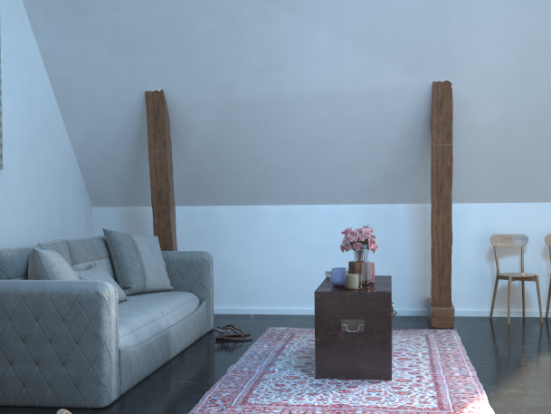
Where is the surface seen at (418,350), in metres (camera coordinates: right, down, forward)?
(0.94, 0.94, 5.28)

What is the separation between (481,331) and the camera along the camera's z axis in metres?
6.00

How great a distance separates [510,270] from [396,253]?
951 millimetres

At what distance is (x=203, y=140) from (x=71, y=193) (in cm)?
121

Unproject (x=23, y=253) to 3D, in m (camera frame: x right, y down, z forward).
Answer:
(-1.41, 0.26, 4.51)

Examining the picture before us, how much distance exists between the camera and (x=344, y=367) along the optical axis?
4462 millimetres

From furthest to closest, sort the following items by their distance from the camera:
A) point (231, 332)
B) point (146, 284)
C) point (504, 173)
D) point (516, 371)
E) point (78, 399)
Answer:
point (504, 173) > point (231, 332) > point (146, 284) > point (516, 371) > point (78, 399)

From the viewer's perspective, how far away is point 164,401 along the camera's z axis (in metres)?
4.02

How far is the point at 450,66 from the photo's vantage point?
5.89 metres

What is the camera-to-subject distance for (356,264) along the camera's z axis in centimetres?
479

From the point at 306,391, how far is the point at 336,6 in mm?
2813

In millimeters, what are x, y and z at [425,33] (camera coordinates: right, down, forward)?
(1072, -1240, 5735)

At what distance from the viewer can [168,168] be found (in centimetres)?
641

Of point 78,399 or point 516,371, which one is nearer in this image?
point 78,399

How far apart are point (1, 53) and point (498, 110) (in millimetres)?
3645

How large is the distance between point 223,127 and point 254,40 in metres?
0.85

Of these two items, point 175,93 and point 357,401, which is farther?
point 175,93

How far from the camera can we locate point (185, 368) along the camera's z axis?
481 centimetres

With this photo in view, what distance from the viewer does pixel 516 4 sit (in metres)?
5.52

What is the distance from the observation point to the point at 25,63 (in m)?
5.94

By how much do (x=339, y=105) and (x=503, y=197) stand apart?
1.63m

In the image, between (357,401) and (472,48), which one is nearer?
(357,401)

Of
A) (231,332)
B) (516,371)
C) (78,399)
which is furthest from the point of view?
(231,332)
